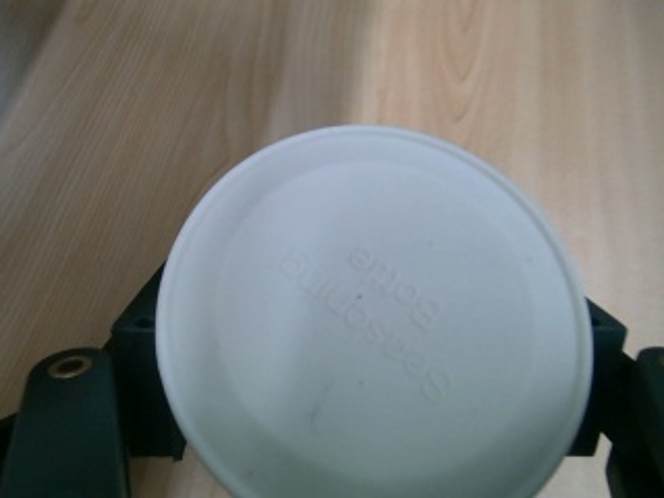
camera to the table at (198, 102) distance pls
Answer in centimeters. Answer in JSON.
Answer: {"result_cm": 26}
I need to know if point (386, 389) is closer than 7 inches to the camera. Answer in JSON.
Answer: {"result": true}
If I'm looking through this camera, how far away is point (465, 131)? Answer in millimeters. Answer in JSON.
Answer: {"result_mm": 278}
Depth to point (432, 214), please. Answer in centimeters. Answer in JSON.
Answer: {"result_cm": 8}
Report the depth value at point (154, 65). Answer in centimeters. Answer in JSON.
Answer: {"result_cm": 26}
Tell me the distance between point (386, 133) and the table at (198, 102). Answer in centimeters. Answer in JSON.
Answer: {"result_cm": 21}
